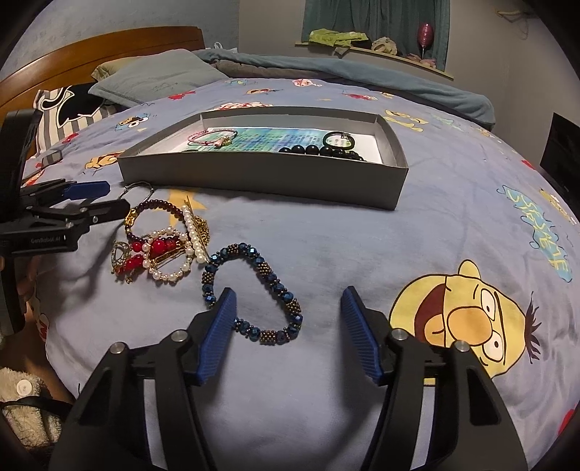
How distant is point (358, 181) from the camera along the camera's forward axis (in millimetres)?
145

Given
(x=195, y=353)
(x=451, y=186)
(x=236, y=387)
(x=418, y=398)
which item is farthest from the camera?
(x=451, y=186)

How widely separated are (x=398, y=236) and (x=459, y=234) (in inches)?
2.20

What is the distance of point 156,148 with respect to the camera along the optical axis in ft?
0.833

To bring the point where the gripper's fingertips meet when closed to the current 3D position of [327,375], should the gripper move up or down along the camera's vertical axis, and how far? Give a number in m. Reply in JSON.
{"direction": "down", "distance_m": 0.035}

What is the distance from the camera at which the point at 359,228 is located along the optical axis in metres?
0.141

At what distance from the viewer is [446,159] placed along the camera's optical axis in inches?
10.07

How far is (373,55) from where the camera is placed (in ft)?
4.916

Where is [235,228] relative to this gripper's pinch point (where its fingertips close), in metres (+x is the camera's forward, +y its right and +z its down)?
(0.025, -0.037, -0.043)

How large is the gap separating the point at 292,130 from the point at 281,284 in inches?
9.80

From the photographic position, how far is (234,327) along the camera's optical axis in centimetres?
11.7

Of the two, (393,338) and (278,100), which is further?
(278,100)

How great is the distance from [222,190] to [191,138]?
0.637 ft

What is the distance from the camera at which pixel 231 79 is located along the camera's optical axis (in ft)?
3.183

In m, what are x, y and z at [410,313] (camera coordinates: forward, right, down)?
(0.107, 0.070, 0.042)

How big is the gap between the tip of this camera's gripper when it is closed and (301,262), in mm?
23

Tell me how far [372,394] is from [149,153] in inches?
13.32

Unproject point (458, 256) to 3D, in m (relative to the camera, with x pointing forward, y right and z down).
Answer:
(0.119, 0.117, 0.013)

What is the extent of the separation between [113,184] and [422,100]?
4.116ft

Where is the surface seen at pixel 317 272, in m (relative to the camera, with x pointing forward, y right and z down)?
(0.127, 0.018, 0.020)

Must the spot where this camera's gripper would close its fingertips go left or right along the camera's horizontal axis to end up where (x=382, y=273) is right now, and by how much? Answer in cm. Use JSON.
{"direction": "right", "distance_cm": 5.4}

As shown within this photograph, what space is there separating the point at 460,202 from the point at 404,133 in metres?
0.220

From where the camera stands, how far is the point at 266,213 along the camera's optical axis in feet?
0.520

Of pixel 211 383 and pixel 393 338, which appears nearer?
pixel 393 338

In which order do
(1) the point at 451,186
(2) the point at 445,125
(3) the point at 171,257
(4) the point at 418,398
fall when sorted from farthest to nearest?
(2) the point at 445,125 > (1) the point at 451,186 > (3) the point at 171,257 > (4) the point at 418,398

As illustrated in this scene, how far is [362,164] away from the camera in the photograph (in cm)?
13.5

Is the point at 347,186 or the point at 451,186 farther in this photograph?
the point at 451,186
